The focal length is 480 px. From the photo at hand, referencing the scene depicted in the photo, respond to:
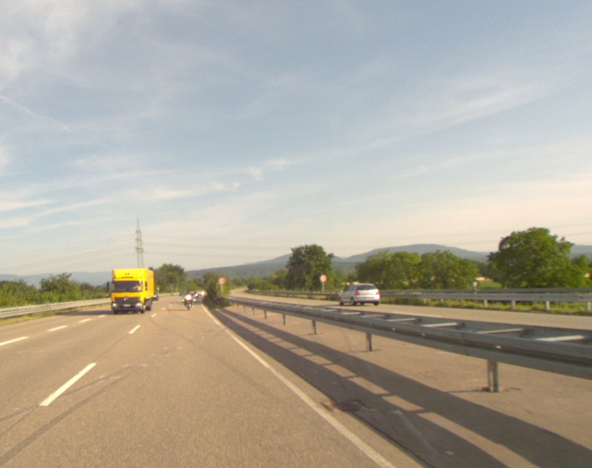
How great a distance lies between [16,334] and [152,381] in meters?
13.0

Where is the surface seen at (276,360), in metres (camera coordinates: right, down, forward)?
(-0.53, 2.91, 11.11)

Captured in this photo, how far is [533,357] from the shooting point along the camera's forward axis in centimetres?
651

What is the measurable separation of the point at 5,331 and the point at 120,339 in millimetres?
8934

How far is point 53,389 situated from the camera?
24.3ft

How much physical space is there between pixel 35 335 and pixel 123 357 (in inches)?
318

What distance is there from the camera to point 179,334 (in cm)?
1763

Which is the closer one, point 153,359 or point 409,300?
point 153,359

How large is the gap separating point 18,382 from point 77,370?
57.4 inches

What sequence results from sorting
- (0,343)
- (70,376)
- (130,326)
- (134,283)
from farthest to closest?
(134,283), (130,326), (0,343), (70,376)

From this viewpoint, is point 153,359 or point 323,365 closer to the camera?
point 323,365

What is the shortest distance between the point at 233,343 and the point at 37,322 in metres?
17.0

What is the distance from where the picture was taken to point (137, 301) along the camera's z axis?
32.2 meters

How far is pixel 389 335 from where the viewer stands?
8358mm

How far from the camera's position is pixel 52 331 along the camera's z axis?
18630 mm

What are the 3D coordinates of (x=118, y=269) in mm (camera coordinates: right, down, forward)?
(-13223, 2480, 33796)

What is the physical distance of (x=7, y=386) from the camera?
755cm

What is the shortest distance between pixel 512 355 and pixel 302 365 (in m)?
4.67

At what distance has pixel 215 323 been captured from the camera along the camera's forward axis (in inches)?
929

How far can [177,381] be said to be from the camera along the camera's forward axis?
8.36 metres

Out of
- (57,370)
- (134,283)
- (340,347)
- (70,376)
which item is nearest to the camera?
(70,376)

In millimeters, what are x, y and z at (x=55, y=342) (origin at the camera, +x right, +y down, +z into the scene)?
(-7970, 3527, 14358)
